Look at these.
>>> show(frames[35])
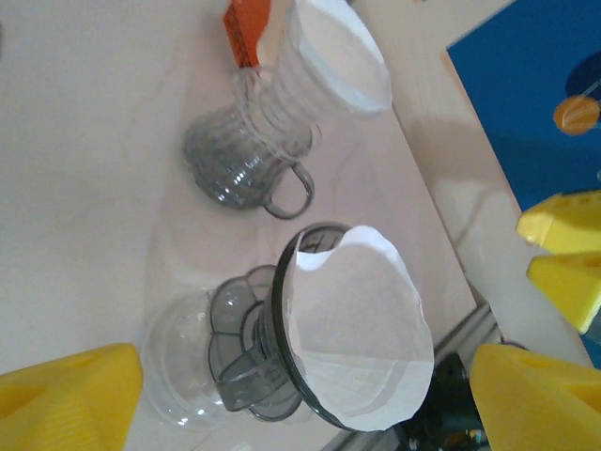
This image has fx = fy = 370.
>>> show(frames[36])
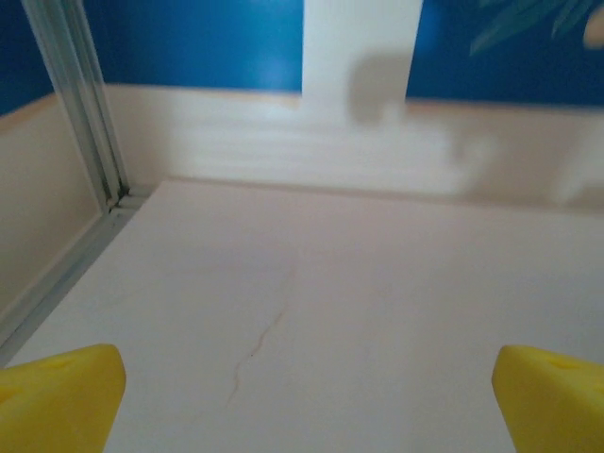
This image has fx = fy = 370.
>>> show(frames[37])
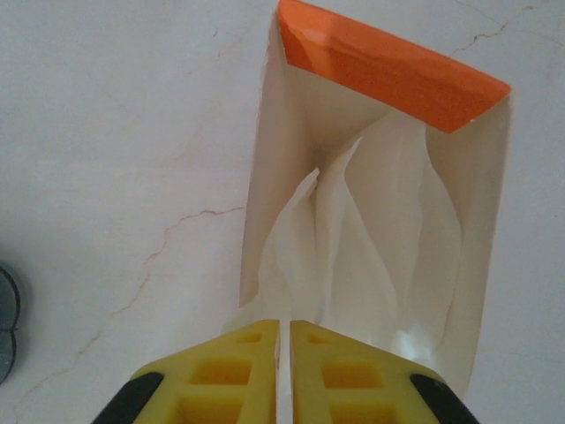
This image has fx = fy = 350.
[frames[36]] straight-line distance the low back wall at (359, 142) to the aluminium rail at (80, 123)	35.4 cm.
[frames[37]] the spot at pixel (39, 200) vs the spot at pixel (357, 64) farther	The spot at pixel (39, 200).
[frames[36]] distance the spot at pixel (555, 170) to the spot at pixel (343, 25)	32.7 cm.
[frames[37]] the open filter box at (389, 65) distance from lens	7.2 cm.
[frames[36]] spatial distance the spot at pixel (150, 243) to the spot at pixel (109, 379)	35.2 cm.
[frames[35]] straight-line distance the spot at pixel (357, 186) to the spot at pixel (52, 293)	41.7 cm.
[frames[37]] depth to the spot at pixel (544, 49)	20.5 cm.
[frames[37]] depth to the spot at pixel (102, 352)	19.7 cm.
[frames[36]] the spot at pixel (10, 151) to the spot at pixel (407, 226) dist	44.1 cm.
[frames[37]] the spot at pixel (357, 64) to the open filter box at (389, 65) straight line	0.7 cm.
